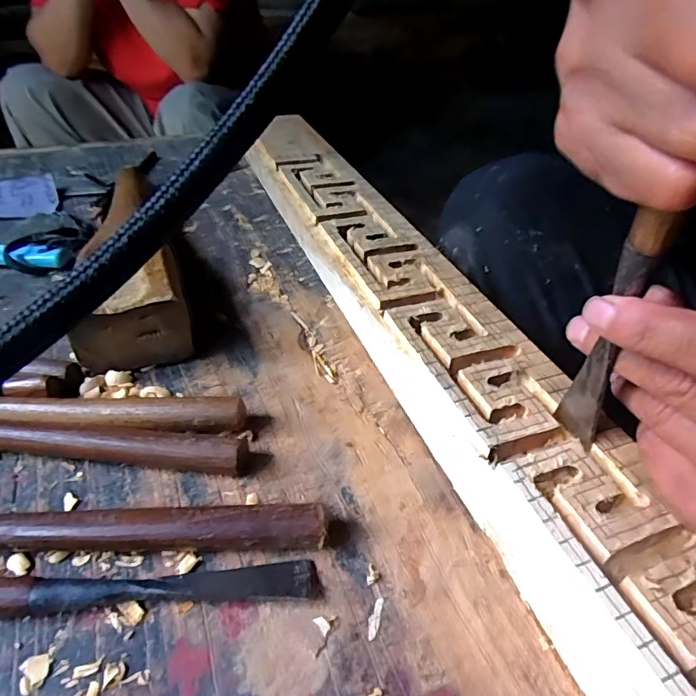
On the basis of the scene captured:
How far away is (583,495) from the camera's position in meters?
0.203

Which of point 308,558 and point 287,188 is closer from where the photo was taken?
point 308,558

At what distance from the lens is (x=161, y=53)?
0.856 m

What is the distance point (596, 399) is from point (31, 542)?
0.249 meters

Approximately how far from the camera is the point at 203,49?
0.874 metres

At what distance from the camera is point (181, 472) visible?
24.3 centimetres

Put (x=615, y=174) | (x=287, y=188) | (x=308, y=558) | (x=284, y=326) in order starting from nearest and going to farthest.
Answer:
1. (x=615, y=174)
2. (x=308, y=558)
3. (x=284, y=326)
4. (x=287, y=188)

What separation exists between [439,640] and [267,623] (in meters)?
0.068

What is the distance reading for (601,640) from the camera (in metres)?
0.167

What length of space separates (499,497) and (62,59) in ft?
3.620

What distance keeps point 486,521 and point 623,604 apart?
6.1 cm

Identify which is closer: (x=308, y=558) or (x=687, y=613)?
(x=687, y=613)

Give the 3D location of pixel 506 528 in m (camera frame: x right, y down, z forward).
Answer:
(0.068, 0.078, 0.206)

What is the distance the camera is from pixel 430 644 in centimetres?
18.5

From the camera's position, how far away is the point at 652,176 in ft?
0.447

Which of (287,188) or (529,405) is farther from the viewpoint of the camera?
(287,188)

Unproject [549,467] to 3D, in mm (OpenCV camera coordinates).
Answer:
(90, 54, 215)

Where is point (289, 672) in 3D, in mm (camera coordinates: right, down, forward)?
(-22, 121, 178)

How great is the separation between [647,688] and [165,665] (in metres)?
0.167

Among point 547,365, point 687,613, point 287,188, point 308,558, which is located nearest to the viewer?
point 687,613

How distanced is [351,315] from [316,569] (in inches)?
6.78

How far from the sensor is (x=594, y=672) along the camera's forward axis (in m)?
0.168

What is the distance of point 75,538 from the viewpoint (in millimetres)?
205
